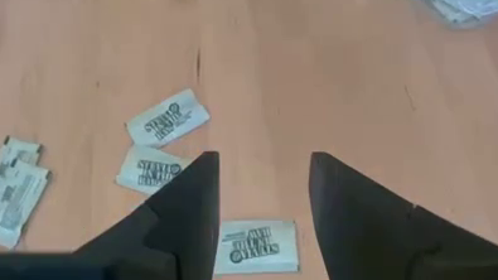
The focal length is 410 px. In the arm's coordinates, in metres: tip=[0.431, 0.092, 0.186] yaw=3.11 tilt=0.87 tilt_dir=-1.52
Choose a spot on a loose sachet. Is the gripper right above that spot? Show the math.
Loose sachet: pixel (257, 249)
Where the gripper would land: (260, 274)
Offset right in the image: about -0.002 m
Offset up in the image: about 0.017 m
Image right, in the arm's axes = (cos(yaw), sin(yaw)) = (cos(3.11), sin(3.11)) = (-1.000, 0.032)
Image up, in the arm's axes = (-sin(yaw), cos(yaw)) = (-0.032, -1.000)
Move = offset right * image right + offset up * image up = -0.002 * (-1.000, 0.032) + 0.017 * (-0.032, -1.000) = (0.001, -0.017) m
Target = tip + move = (0.431, 0.092) + (0.001, -0.017) = (0.432, 0.075) m
Length of the move = sqrt(0.001^2 + (-0.017)^2) = 0.017 m
Lined up (within 0.02 m)? 0.017 < 0.02, so yes
